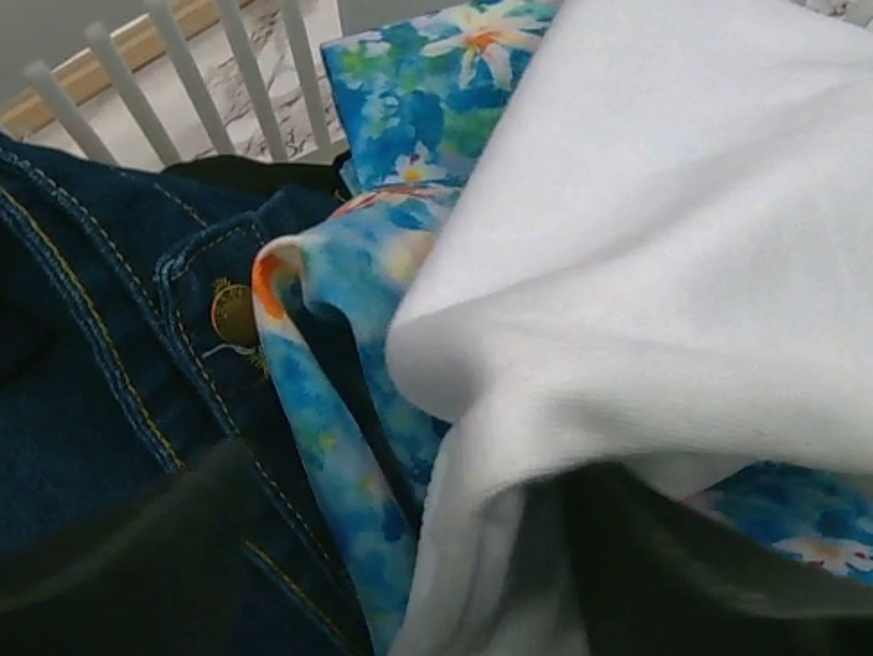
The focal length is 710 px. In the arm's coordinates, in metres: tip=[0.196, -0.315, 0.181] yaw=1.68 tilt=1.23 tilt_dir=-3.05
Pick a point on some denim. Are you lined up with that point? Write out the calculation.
Denim: at (49, 367)
Where the gripper would land if lowered vertically: (405, 460)
Error right in the picture ≈ -0.101 m
Error up in the picture ≈ 0.034 m
Picture right, in the arm's axes = (cos(yaw), sin(yaw)) = (cos(1.68), sin(1.68)) = (-0.109, 0.994)
Picture up, in the arm's axes = (-sin(yaw), cos(yaw)) = (-0.994, -0.109)
Move = error right * picture right + error up * picture up = -0.101 * (-0.109, 0.994) + 0.034 * (-0.994, -0.109) = (-0.023, -0.104) m
Goal = tip + move = (0.196, -0.315) + (-0.023, -0.104) = (0.173, -0.419) m
Distance to move = sqrt((-0.023)^2 + (-0.104)^2) = 0.107 m
Lined up (within 0.02 m)? 0.107 >= 0.02, so no
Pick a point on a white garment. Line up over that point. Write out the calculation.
White garment: at (721, 252)
Where the gripper would land if lowered vertically: (405, 460)
Error right in the picture ≈ 0.054 m
Error up in the picture ≈ 0.028 m
Picture right, in the arm's axes = (cos(yaw), sin(yaw)) = (cos(1.68), sin(1.68)) = (-0.109, 0.994)
Picture up, in the arm's axes = (-sin(yaw), cos(yaw)) = (-0.994, -0.109)
Move = error right * picture right + error up * picture up = 0.054 * (-0.109, 0.994) + 0.028 * (-0.994, -0.109) = (-0.034, 0.051) m
Goal = tip + move = (0.196, -0.315) + (-0.034, 0.051) = (0.162, -0.264) m
Distance to move = sqrt((-0.034)^2 + 0.051^2) = 0.061 m
Lined up before the move (within 0.02 m)? 0.061 >= 0.02, so no
